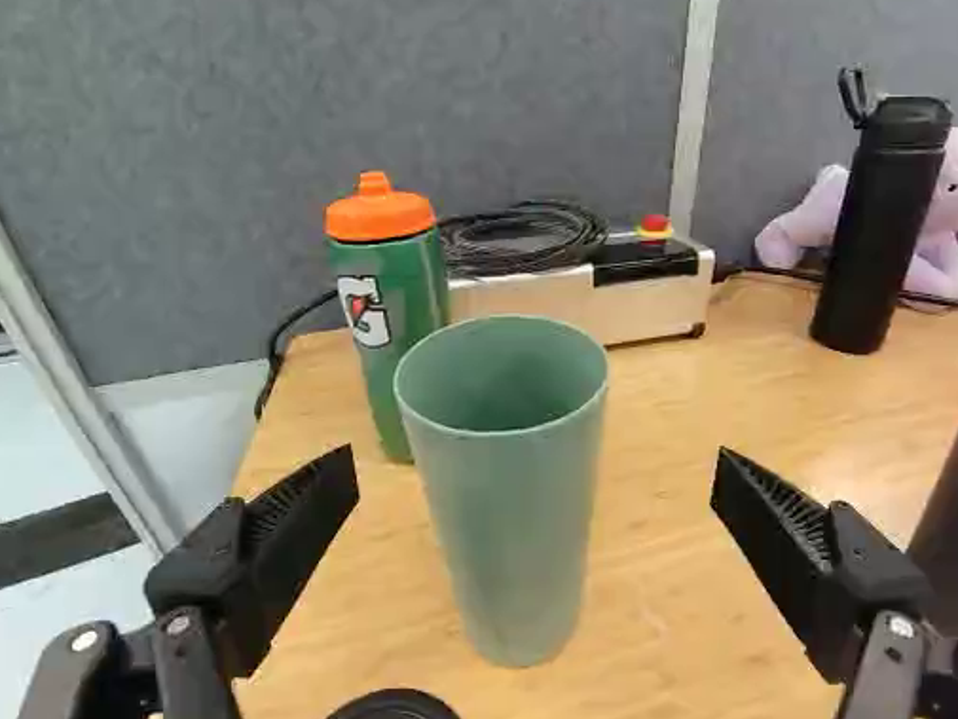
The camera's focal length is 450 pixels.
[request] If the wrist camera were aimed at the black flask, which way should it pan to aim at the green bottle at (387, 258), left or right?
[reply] left
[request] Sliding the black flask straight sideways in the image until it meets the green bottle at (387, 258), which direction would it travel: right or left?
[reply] left
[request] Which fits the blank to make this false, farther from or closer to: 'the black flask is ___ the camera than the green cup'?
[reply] closer to
